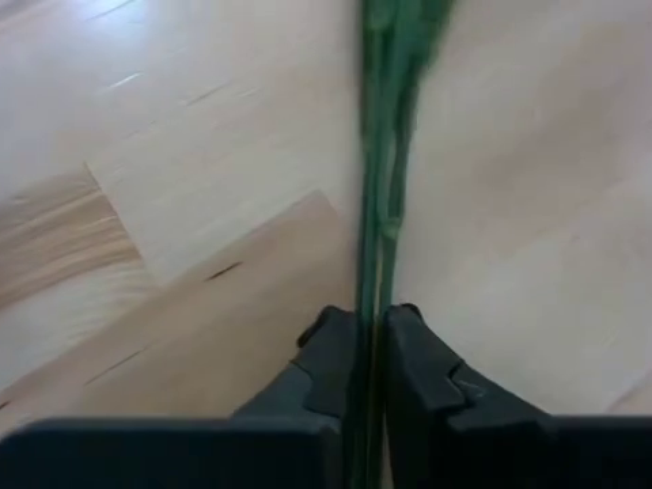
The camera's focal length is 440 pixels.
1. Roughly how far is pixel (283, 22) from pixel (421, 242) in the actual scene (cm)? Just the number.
7.3
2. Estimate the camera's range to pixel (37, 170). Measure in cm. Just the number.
11.2
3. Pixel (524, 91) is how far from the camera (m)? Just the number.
0.122
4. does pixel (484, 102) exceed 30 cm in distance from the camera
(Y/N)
N
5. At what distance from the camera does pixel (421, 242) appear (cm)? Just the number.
11.1
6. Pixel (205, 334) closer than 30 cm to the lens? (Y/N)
Y
